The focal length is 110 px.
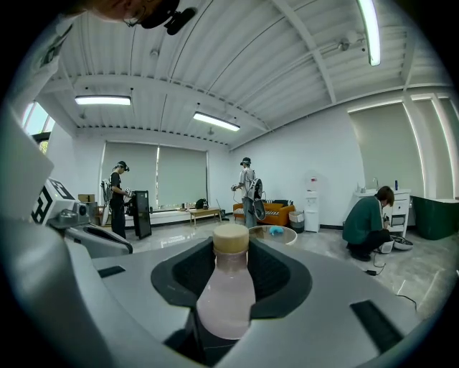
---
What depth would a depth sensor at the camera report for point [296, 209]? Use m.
Around 2.59 m

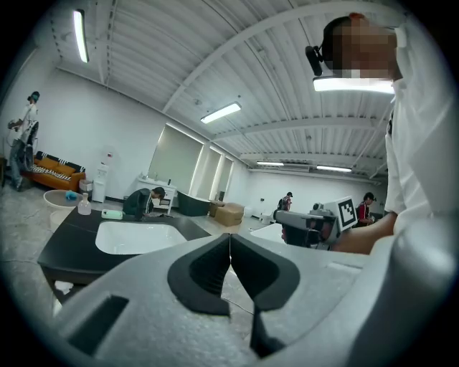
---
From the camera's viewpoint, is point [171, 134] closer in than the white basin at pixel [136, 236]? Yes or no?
No

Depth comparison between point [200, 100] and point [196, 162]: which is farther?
Point [196, 162]

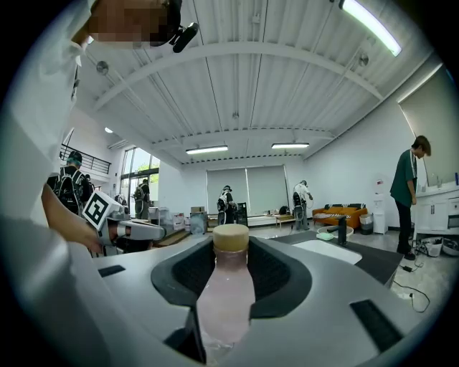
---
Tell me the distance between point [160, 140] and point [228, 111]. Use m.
Around 2.18 m

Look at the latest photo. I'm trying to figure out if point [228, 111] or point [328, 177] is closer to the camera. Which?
Point [228, 111]

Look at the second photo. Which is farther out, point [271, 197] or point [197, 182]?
Point [271, 197]

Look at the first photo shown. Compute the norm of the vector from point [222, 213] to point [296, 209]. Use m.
Around 2.38 m

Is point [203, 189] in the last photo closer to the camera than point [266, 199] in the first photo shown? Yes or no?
No

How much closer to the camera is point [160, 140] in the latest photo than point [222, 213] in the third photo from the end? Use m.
1.04 m

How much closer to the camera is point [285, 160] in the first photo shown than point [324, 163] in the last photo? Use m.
0.49 m

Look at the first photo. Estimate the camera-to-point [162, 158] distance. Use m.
Around 3.25 m

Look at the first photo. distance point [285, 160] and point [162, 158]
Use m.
Around 3.83 m

